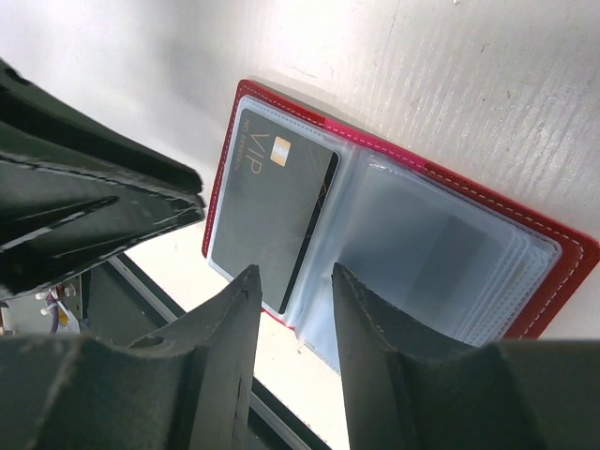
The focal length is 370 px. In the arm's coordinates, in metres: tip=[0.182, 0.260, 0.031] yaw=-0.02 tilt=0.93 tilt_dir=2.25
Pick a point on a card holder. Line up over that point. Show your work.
Card holder: pixel (484, 269)
Where the gripper would land: (328, 261)
Error right in the image ≈ 0.064 m
Error up in the image ≈ 0.010 m (measured in the arm's xy plane; from this camera angle, the point appears below the landing spot)
Image right, in the arm's axes = (cos(yaw), sin(yaw)) = (cos(-0.02), sin(-0.02)) = (1.000, -0.020)
Image up, in the arm's axes = (-sin(yaw), cos(yaw)) = (0.020, 1.000)
Move = error right × image right + error up × image up = 0.064 × (1.000, -0.020) + 0.010 × (0.020, 1.000) = (0.064, 0.009) m
Goal = tip + move = (0.182, 0.260) + (0.064, 0.009) = (0.246, 0.269) m
Length of the move = √(0.064² + 0.009²) = 0.065 m
Lined up before moving (within 0.02 m)? 0.065 ≥ 0.02, so no
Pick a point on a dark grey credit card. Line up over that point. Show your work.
Dark grey credit card: pixel (279, 175)
Where the gripper would land: (328, 261)
Error right in the image ≈ -0.025 m
Error up in the image ≈ 0.038 m
Image right, in the arm's axes = (cos(yaw), sin(yaw)) = (cos(-0.02), sin(-0.02)) = (1.000, -0.020)
Image up, in the arm's axes = (-sin(yaw), cos(yaw)) = (0.020, 1.000)
Move = error right × image right + error up × image up = -0.025 × (1.000, -0.020) + 0.038 × (0.020, 1.000) = (-0.024, 0.038) m
Goal = tip + move = (0.182, 0.260) + (-0.024, 0.038) = (0.158, 0.298) m
Length of the move = √((-0.024)² + 0.038²) = 0.045 m
Lined up before moving (within 0.02 m)? 0.045 ≥ 0.02, so no
